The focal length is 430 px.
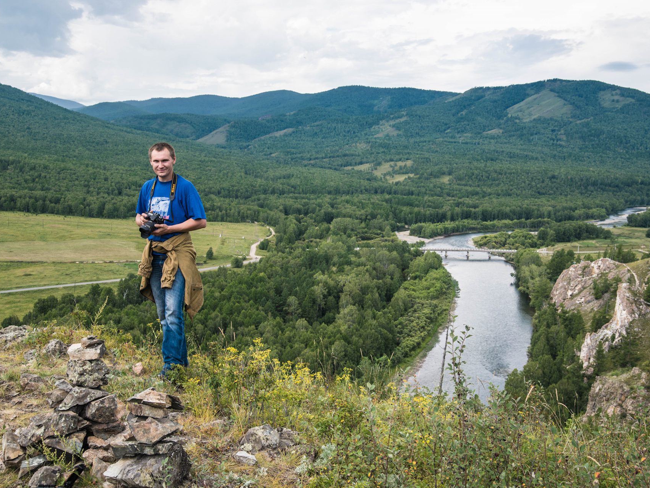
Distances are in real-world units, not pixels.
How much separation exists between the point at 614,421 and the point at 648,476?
221cm

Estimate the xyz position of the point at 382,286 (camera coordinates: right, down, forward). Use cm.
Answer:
(805, 592, 5979)

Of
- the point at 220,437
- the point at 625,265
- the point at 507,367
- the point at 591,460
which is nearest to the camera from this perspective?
the point at 591,460

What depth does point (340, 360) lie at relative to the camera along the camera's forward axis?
32049 mm

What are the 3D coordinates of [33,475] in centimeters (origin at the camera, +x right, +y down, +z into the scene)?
(-257, 204, 383)

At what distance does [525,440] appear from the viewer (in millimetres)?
4123

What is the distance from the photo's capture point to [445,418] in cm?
487

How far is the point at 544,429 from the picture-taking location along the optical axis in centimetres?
477

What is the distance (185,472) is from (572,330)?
163ft

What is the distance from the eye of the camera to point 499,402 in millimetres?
4036

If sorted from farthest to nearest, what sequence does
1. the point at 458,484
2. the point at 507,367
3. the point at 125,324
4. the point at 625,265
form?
the point at 625,265 → the point at 507,367 → the point at 125,324 → the point at 458,484

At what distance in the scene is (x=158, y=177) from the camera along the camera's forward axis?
5.96m

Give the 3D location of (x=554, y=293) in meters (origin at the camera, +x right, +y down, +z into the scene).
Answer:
(30.83, 6.68, 57.41)

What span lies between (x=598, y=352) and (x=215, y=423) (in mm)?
39649

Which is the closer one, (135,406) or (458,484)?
(458,484)

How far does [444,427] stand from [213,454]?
244cm

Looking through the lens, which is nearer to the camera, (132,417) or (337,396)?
(132,417)

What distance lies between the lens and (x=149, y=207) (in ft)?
19.4

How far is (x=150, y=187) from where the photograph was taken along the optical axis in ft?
19.6

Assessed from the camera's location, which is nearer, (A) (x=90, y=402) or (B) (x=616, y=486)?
(B) (x=616, y=486)

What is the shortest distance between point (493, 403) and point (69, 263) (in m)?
80.1

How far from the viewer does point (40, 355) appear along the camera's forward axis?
722 centimetres

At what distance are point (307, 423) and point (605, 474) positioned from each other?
3.04 meters
